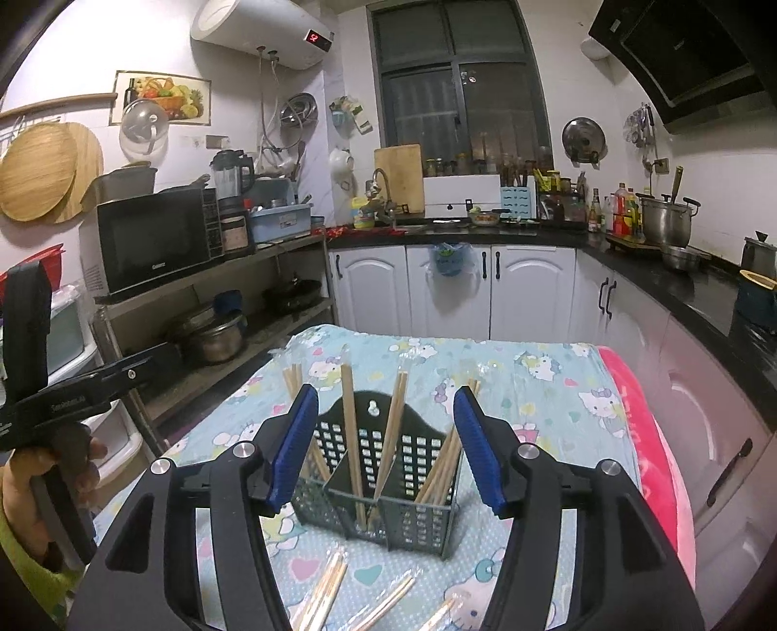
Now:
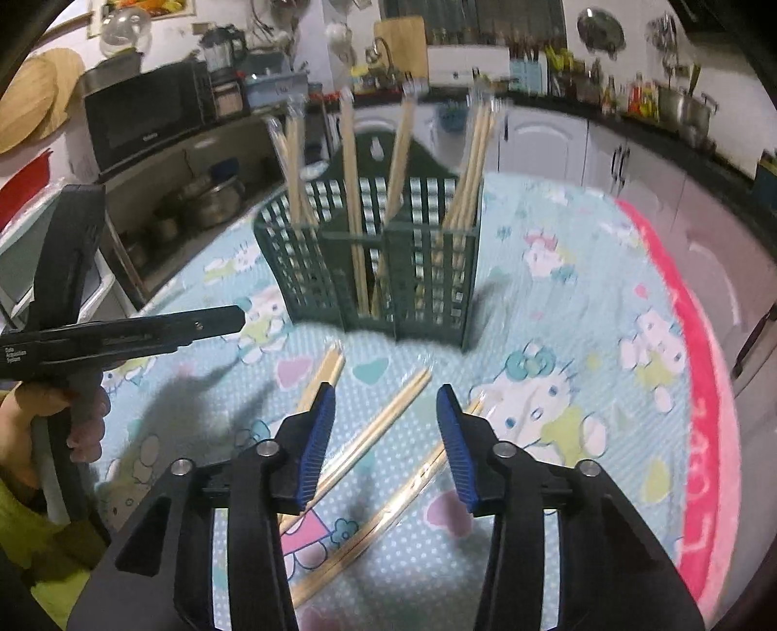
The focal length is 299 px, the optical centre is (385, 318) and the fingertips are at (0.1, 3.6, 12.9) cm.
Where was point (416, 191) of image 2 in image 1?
[408, 443]
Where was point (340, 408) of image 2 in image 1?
[344, 602]
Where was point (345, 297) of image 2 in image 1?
[346, 521]
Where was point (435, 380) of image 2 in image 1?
[418, 584]
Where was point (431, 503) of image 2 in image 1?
out of view
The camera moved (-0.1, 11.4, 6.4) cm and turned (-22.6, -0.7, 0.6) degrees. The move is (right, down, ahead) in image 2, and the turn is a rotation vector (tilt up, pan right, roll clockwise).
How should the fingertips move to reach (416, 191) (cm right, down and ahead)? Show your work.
In image 1: (408, 443)
Lens distortion: too large to triangulate
Estimated depth ≈ 23.3 cm
Right of the camera ≈ 2.6 cm
Down from the camera ≈ -10.7 cm
From the fingertips = (right, down, depth) − fingertips = (2.6, -10.7, 23.3) − (0.1, 3.6, 12.9) = (2.5, -14.3, 10.4) cm
Between the fingers? no
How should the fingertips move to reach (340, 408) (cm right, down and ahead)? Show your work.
In image 1: (344, 602)
Lens distortion: too large to triangulate
Estimated depth ≈ 21.3 cm
Right of the camera ≈ -3.3 cm
Down from the camera ≈ 6.7 cm
From the fingertips = (right, down, depth) − fingertips = (-3.3, 6.7, 21.3) − (0.1, 3.6, 12.9) = (-3.4, 3.1, 8.4) cm
Between the fingers? no
